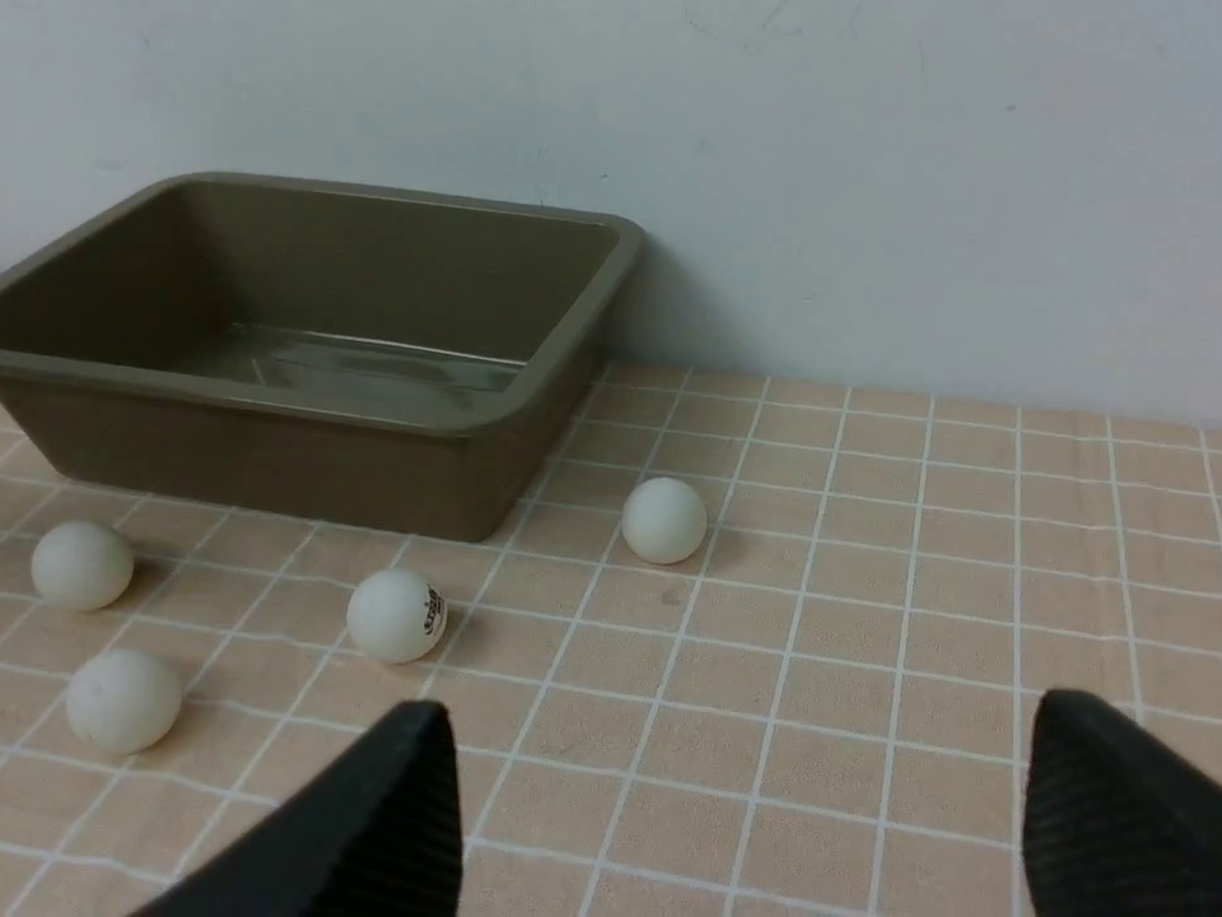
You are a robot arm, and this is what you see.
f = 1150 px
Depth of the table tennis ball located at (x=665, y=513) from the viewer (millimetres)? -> ~522 millimetres
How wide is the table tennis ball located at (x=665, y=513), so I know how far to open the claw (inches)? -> ~1.5 inches
